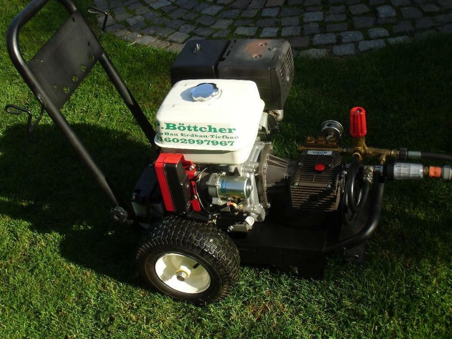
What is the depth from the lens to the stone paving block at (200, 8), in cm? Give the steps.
Edges: (195, 11), (207, 3)
Real size across the view ≈ 17.1 cm
Apparent size = √((207 - 195)² + (11 - 3)²) = 14 px
Focal length ≈ 510 px
Depth = focal length × real size / apparent size = 510 × 17.1 / 14 = 622.9 cm
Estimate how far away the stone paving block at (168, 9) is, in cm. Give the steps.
Edges: (162, 11), (176, 7)
Real size across the view ≈ 18.2 cm
Apparent size = √((176 - 162)² + (11 - 7)²) = 15 px
Depth = focal length × real size / apparent size = 510 × 18.2 / 15 = 618.8 cm
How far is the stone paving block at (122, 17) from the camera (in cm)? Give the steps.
Edges: (115, 18), (131, 15)
Real size across the view ≈ 19.8 cm
Apparent size = √((131 - 115)² + (18 - 15)²) = 16 px
Depth = focal length × real size / apparent size = 510 × 19.8 / 16 = 631.1 cm
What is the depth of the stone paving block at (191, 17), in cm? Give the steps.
Edges: (183, 16), (198, 16)
Real size across the view ≈ 17.0 cm
Apparent size = 198 - 183 = 15 px
Depth = focal length × real size / apparent size = 510 × 17.0 / 15 = 578.0 cm
